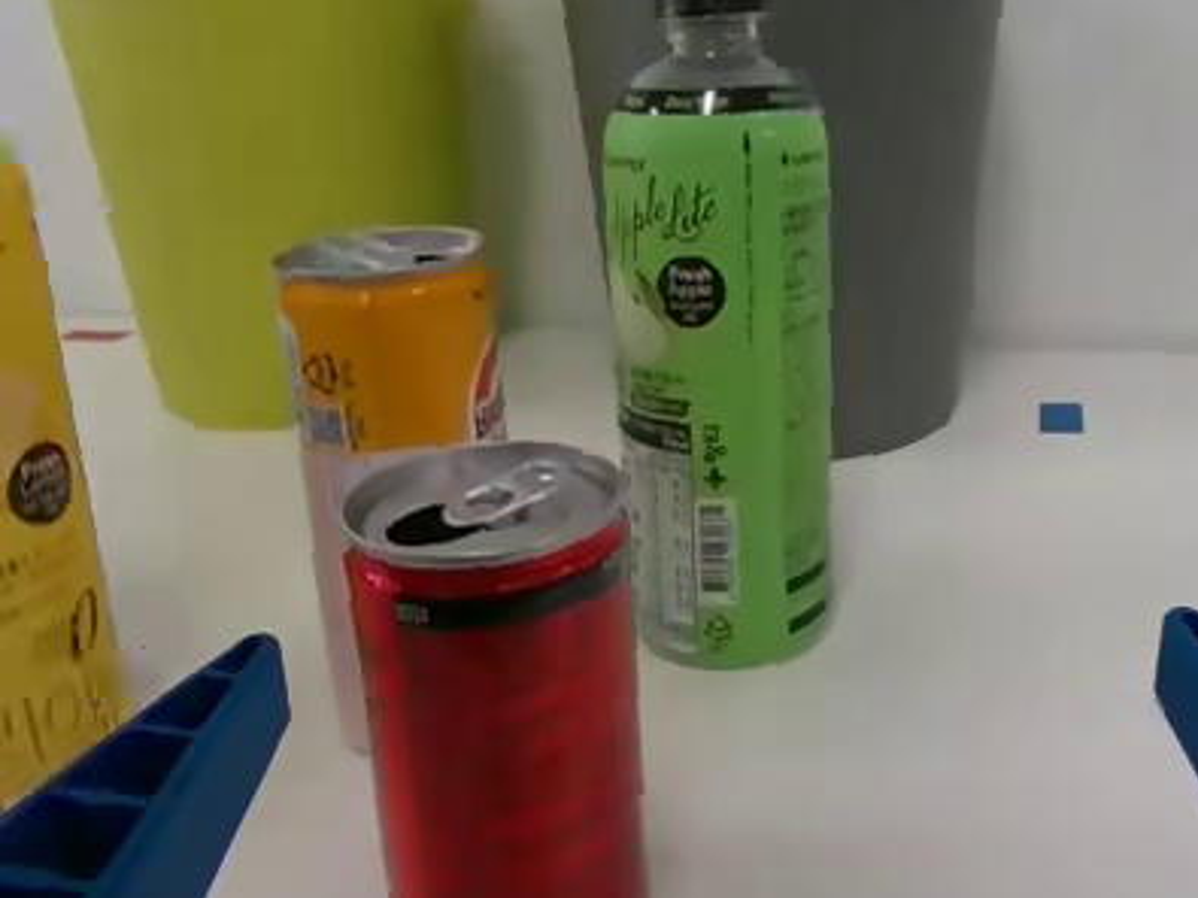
Check whether the green-labelled bottle near (717, 323) measures more than 4 inches from side to side.
(A) Yes
(B) No
(B)
How long is the green-labelled bottle near (717, 323), as best you can tell?
(A) 7.3 inches
(B) 4.2 inches
(A)
Could you check which is nearer to the camera, the red can near (501, 735) or the orange can near (389, 389)?
(A) the orange can
(B) the red can
(B)
